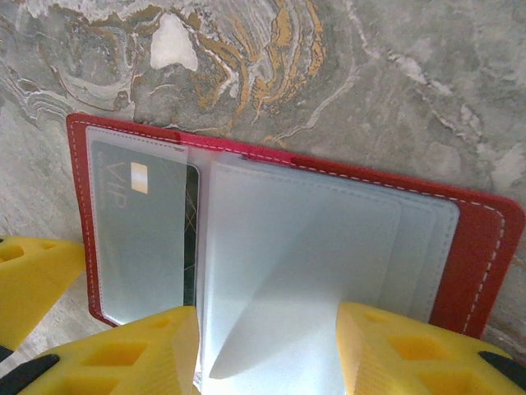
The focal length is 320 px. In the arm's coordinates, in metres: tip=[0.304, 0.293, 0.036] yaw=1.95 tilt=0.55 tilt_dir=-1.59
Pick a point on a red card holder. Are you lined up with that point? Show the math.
Red card holder: pixel (490, 225)
Going straight down, the gripper lands at: (288, 296)
Offset right in the picture ≈ 0.051 m
Offset up in the picture ≈ 0.031 m
Picture right, in the arm's axes = (cos(yaw), sin(yaw)) = (cos(1.95), sin(1.95)) = (-0.370, 0.929)
Picture up, in the arm's axes = (-sin(yaw), cos(yaw)) = (-0.929, -0.370)
Move = offset right · picture right + offset up · picture up = 0.051 · (-0.370, 0.929) + 0.031 · (-0.929, -0.370) = (-0.048, 0.036) m
New position = tip + move = (0.304, 0.293) + (-0.048, 0.036) = (0.256, 0.329) m
Length of the move = √((-0.048)² + 0.036²) = 0.060 m
Lined up (within 0.02 m)? 0.060 ≥ 0.02, so no
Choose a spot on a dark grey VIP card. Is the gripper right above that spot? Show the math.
Dark grey VIP card: pixel (146, 192)
Going straight down, the gripper lands at: (288, 296)
Offset right in the picture ≈ -0.062 m
Offset up in the picture ≈ 0.029 m
Picture right, in the arm's axes = (cos(yaw), sin(yaw)) = (cos(1.95), sin(1.95)) = (-0.370, 0.929)
Picture up, in the arm's axes = (-sin(yaw), cos(yaw)) = (-0.929, -0.370)
Move = offset right · picture right + offset up · picture up = -0.062 · (-0.370, 0.929) + 0.029 · (-0.929, -0.370) = (-0.004, -0.068) m
New position = tip + move = (0.304, 0.293) + (-0.004, -0.068) = (0.300, 0.225) m
Length of the move = √((-0.004)² + (-0.068)²) = 0.068 m
Lined up (within 0.02 m)? 0.068 ≥ 0.02, so no
